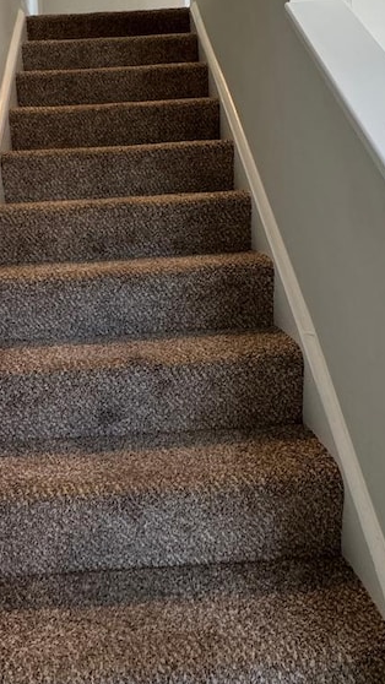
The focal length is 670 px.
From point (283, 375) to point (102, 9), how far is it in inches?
128

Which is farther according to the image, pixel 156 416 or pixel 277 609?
pixel 156 416

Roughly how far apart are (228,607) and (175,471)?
247 mm

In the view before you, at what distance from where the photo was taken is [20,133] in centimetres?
219

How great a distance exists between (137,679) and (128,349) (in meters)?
0.66

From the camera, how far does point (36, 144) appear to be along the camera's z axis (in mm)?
2201

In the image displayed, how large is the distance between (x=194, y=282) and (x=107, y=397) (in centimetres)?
38

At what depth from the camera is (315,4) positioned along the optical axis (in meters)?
1.28

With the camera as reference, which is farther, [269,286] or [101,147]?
[101,147]

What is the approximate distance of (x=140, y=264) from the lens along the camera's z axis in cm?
174

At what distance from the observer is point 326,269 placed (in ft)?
4.51

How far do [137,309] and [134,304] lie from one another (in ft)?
0.05

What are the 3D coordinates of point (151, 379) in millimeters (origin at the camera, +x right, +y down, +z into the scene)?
(-92, 74, 1490)

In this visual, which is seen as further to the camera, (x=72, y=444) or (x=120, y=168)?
(x=120, y=168)

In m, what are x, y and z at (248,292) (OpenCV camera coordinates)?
(0.14, -0.13, 1.71)

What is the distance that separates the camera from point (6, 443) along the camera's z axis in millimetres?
1494

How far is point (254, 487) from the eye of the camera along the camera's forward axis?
1.34 metres

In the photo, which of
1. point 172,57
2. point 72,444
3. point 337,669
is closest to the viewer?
point 337,669

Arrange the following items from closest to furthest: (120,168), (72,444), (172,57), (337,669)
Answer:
(337,669)
(72,444)
(120,168)
(172,57)

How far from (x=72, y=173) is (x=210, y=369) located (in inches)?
34.5

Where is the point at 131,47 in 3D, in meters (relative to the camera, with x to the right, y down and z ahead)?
(-0.24, -1.19, 2.52)

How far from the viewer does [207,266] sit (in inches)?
66.2

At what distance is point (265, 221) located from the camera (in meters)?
1.76
